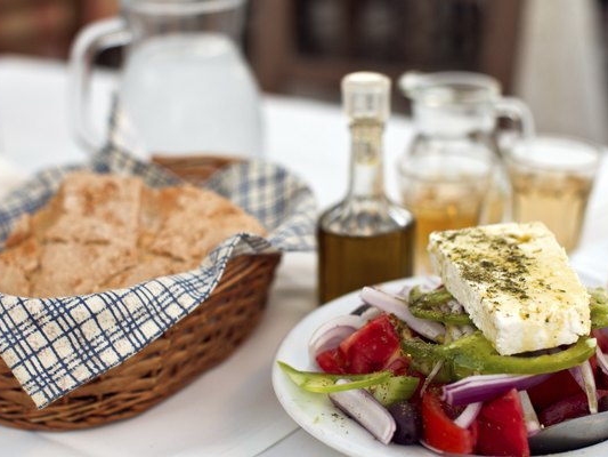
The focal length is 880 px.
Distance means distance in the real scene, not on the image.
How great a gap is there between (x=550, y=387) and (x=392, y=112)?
2.43 meters

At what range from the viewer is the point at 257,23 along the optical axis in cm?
200

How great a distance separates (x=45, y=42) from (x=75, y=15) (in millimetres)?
196

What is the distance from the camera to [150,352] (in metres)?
0.70

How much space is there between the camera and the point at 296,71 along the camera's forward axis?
2006 millimetres

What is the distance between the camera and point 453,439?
22.8 inches

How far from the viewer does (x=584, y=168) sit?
0.95 metres

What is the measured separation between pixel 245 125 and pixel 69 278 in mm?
407

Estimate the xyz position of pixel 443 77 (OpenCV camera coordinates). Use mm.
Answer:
(177, -193, 1118)

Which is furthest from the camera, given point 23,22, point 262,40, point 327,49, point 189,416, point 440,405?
point 327,49

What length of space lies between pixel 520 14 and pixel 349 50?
72 cm

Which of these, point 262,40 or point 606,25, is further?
point 606,25

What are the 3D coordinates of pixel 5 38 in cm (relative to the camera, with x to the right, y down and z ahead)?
(-103, -66, 309)

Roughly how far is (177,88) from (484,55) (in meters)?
0.87

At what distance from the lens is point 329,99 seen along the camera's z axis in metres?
3.65

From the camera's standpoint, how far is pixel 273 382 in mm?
653

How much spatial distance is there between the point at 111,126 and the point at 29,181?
11cm

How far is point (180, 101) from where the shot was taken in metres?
1.06

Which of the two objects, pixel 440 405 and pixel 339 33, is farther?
pixel 339 33

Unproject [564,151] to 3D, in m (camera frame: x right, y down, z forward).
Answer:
(0.32, -0.09, 1.06)

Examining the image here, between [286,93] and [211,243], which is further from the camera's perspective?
[286,93]

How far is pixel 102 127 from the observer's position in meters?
1.49

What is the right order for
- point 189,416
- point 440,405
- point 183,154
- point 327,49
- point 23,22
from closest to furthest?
point 440,405 → point 189,416 → point 183,154 → point 23,22 → point 327,49
